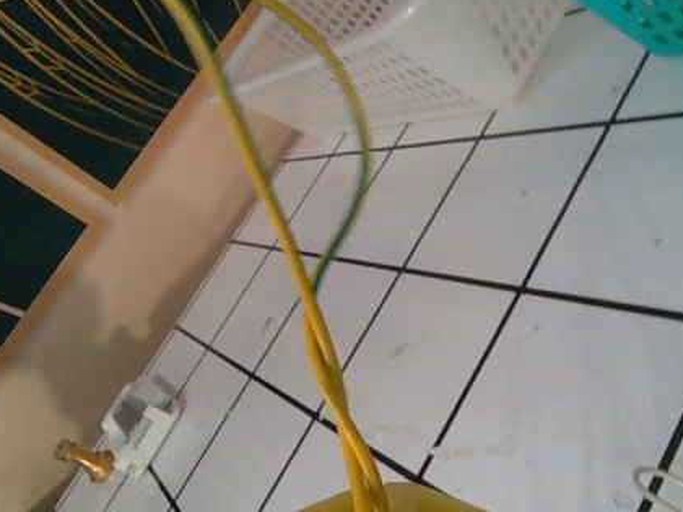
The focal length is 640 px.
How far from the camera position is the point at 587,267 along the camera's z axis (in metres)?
0.277

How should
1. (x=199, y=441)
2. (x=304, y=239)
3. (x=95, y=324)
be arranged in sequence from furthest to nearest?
(x=95, y=324), (x=304, y=239), (x=199, y=441)

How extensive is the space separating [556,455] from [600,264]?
0.087 metres

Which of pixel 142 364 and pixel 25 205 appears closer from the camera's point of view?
pixel 25 205

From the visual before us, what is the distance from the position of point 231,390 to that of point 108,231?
0.291m

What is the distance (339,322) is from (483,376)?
0.451ft

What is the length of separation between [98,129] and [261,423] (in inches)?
15.62

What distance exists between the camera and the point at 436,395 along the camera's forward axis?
30.1 centimetres

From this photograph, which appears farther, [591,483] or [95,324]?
[95,324]

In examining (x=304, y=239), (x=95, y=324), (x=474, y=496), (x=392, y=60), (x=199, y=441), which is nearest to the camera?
(x=474, y=496)

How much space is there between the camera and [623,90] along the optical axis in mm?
328

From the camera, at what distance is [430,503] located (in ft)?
0.267

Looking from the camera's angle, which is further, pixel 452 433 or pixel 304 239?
pixel 304 239

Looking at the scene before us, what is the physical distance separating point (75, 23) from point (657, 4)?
21.91 inches

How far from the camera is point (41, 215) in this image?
2.108 feet

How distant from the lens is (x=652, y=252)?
255 mm

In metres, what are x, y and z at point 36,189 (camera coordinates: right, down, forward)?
(-0.297, -0.064, 0.640)

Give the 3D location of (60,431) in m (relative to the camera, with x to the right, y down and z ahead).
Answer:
(-0.288, 0.181, 0.661)

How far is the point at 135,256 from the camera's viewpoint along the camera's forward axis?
68.6 cm

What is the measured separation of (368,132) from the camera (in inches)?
19.86

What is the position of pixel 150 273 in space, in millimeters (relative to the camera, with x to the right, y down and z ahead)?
(-203, 20, 694)

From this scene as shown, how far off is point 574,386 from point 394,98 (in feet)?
0.832

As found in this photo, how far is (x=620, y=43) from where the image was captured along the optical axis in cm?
35.3
